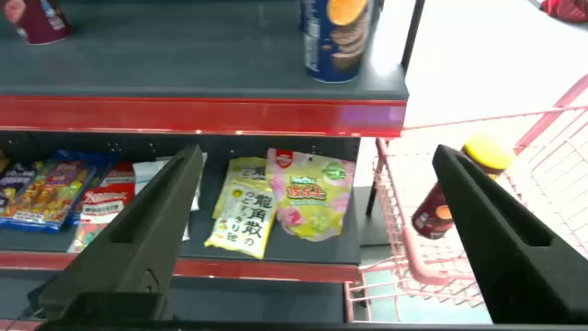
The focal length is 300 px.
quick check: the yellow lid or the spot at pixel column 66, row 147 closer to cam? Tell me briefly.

Closer: the yellow lid

